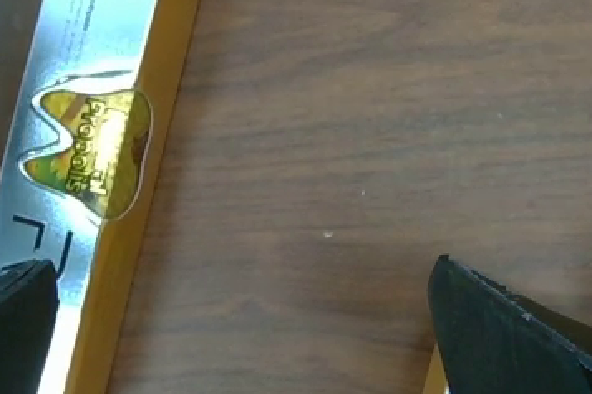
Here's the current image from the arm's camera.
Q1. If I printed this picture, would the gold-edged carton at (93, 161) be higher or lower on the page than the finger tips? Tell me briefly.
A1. In the picture, the gold-edged carton at (93, 161) appears higher than the finger tips.

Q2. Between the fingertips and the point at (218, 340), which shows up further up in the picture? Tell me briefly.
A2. In the picture, the fingertips appear further up.

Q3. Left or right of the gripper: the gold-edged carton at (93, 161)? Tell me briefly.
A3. Horizontally, the gold-edged carton at (93, 161) is offset from the gripper to the left.

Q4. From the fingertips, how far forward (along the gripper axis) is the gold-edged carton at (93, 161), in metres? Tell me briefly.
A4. The axial distance from the jaws to the gold-edged carton at (93, 161) is 0.082 metres.

